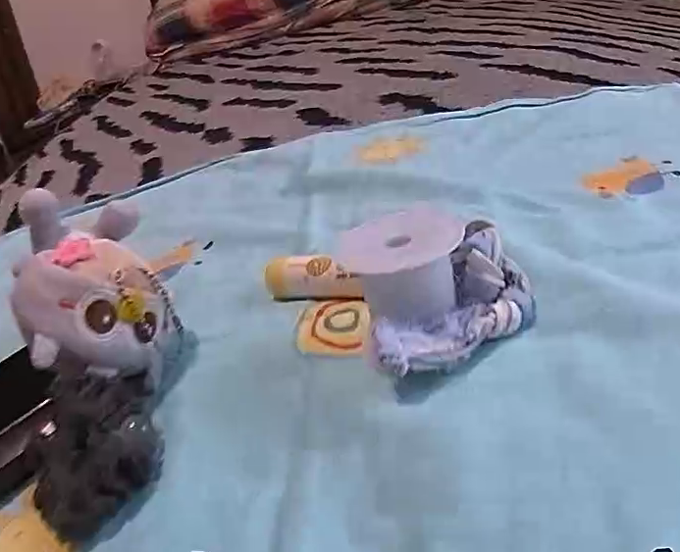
Next: the yellow tube at (309, 278) or the pale roll-shaped cup at (408, 271), which is closer to the camera?
=> pale roll-shaped cup
what's the gap in depth from the grey plush toy at (89, 300) to pixel (93, 127)
Use inches. Just the number.
=> 32.5
What's the distance from my viewpoint to the black box at (1, 417)? Use inches. Just the number.
=> 9.8
How far is it from the yellow tube at (309, 278) over to pixel (335, 294)? Use inches. Just the number.
=> 0.6
what is distance between the pale roll-shaped cup at (408, 271) and the grey plush toy at (89, 300)
Use inches. Just the number.
=> 5.1
How far apart are pixel (533, 95) and the black box at (1, 417) in real space, point to point? Use inches. Just the number.
=> 18.2
